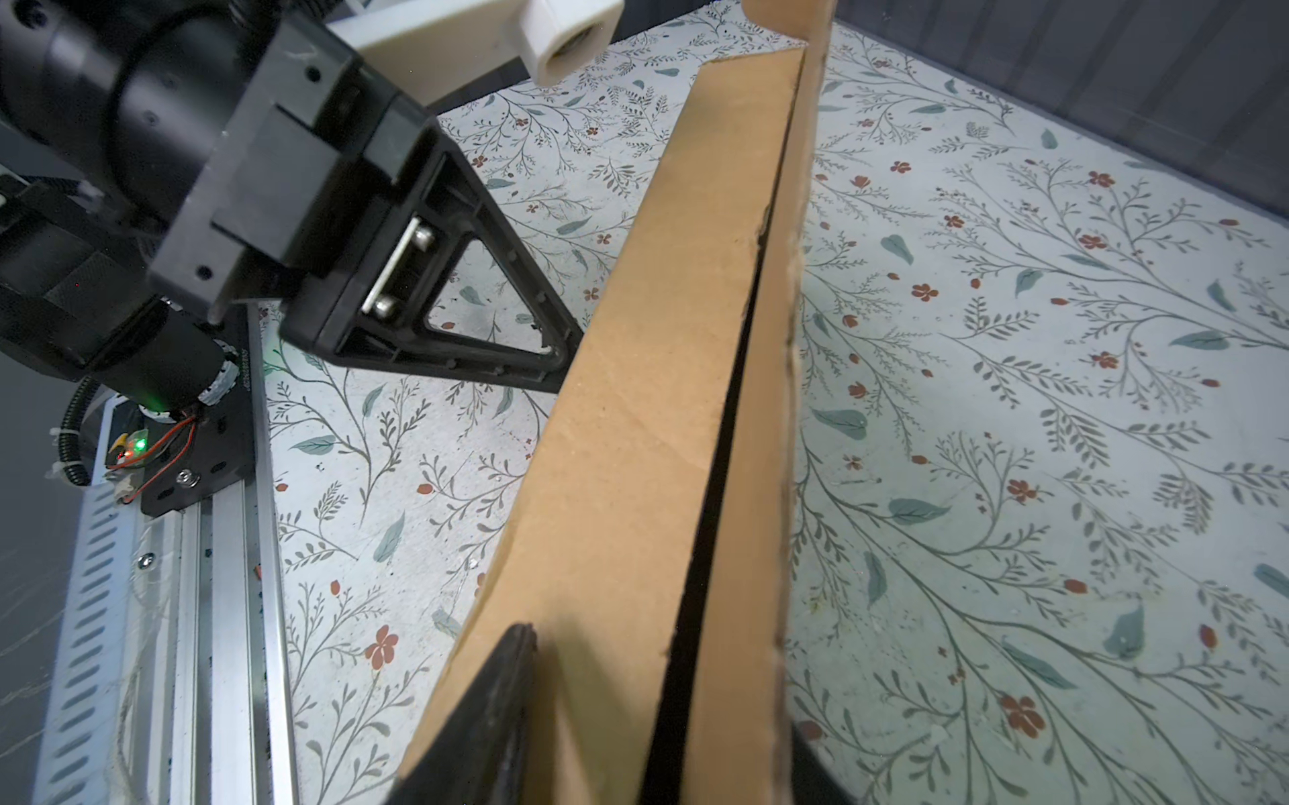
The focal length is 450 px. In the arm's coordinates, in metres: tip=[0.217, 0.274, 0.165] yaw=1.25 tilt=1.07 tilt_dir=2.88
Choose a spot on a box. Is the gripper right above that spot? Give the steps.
Box: pixel (642, 551)
Going straight down, the gripper lands at: (616, 650)
Error right in the picture: about 0.006 m
Error up in the picture: about 0.019 m
Picture right, in the arm's axes = (cos(yaw), sin(yaw)) = (cos(1.25), sin(1.25)) = (0.315, 0.949)
Picture up, in the arm's axes = (-sin(yaw), cos(yaw)) = (-0.949, 0.315)
Move = error right * picture right + error up * picture up = 0.006 * (0.315, 0.949) + 0.019 * (-0.949, 0.315) = (-0.016, 0.012) m
Target = tip + move = (0.217, 0.274) + (-0.016, 0.012) = (0.201, 0.286) m
Distance to move = sqrt((-0.016)^2 + 0.012^2) = 0.02000 m
Lined up (within 0.02 m)? 0.02000 >= 0.02, so no
